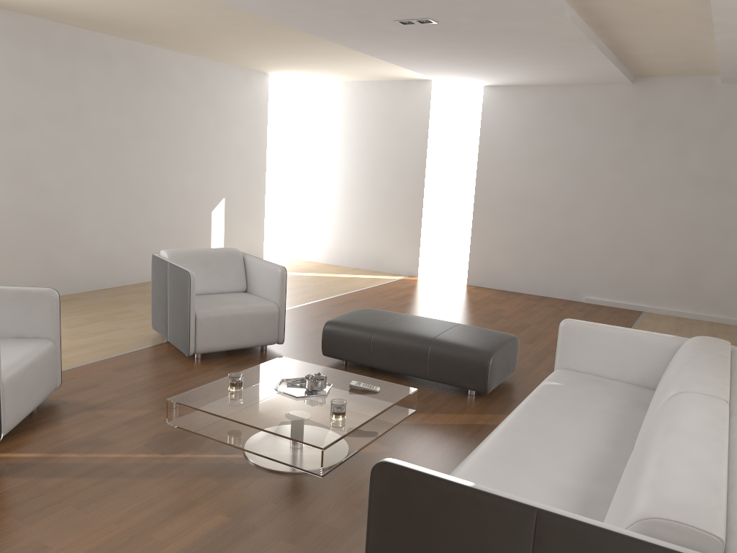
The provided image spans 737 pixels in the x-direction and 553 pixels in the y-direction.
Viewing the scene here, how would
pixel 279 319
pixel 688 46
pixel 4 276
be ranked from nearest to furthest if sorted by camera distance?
pixel 279 319 → pixel 688 46 → pixel 4 276

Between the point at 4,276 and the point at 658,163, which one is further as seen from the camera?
the point at 658,163

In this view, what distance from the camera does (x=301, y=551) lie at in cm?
241

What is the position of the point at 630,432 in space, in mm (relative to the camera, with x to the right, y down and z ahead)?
(1145, 682, 2794)

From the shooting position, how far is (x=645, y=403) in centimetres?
317

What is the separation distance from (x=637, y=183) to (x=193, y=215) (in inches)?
204

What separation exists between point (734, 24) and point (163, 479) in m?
4.43

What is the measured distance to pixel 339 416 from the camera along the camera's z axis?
290cm

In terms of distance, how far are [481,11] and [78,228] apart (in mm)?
4441

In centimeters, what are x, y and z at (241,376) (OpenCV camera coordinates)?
(-64, 51, 324)

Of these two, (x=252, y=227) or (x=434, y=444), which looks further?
(x=252, y=227)

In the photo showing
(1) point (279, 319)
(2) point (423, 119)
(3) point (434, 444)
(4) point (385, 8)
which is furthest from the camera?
(2) point (423, 119)

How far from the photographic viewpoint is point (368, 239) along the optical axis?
8.98m

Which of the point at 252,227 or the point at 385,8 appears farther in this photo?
the point at 252,227

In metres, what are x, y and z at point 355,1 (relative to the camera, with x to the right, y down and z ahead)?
(-0.09, -1.81, 4.20)

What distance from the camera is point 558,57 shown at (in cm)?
574

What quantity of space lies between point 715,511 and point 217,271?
420cm

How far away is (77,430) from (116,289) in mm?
3718

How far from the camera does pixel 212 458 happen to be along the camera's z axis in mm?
3116

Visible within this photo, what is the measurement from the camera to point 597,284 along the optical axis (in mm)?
7520

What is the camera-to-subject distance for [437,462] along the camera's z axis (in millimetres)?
3213

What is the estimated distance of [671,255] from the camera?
709cm

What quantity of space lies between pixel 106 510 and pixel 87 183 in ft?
15.2
